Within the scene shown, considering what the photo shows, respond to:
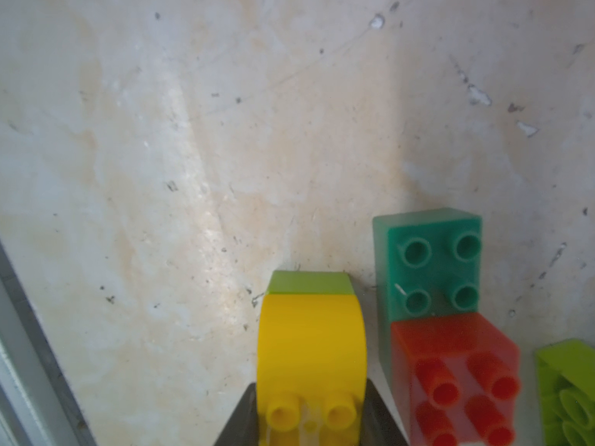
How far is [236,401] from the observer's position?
120mm

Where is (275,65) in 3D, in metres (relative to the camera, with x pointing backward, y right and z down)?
(-0.094, -0.007, -0.051)

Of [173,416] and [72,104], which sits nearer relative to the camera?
[72,104]

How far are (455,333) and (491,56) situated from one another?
0.290 feet

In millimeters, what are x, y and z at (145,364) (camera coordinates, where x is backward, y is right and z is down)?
(-119, -69, 61)

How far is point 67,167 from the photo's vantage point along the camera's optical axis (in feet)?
0.343

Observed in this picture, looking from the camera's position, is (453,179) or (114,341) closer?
(453,179)

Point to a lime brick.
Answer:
(309, 283)

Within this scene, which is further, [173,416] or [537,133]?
[173,416]

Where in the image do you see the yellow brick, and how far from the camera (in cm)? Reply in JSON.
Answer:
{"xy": [311, 345], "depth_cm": 7.0}

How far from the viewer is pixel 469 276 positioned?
0.275 ft

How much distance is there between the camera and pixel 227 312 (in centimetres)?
11.2

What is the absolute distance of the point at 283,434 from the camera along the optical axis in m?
0.069

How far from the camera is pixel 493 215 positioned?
9.8 centimetres

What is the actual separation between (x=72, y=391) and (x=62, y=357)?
18 mm

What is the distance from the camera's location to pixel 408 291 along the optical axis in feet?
0.272

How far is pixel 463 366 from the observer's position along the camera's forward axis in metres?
0.072

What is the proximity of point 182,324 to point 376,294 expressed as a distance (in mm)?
85

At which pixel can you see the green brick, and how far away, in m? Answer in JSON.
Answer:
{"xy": [427, 257], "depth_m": 0.080}

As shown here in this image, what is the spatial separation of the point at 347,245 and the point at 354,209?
0.045 ft
